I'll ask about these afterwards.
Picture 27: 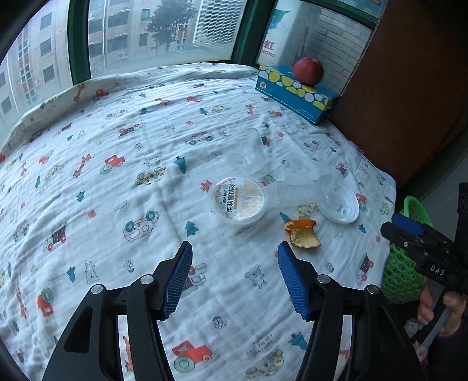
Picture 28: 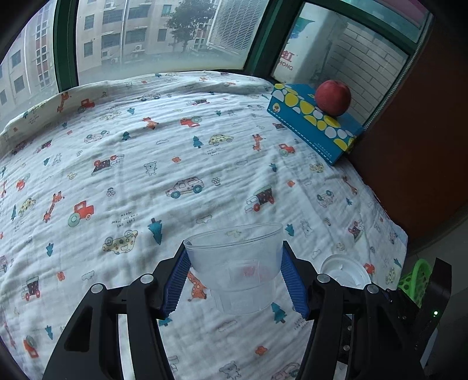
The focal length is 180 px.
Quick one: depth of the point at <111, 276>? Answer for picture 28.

15.2cm.

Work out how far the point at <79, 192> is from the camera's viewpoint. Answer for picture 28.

18.9cm.

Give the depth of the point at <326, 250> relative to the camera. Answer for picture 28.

23.8cm.

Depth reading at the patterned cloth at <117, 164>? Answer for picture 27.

23.6cm.

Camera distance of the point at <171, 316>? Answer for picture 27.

14.8cm.

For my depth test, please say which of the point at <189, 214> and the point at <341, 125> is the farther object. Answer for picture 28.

The point at <341, 125>.

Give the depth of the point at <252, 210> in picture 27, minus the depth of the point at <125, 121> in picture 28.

-8.1cm.

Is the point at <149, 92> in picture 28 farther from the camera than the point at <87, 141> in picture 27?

Yes.

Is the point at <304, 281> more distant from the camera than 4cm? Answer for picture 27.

Yes.

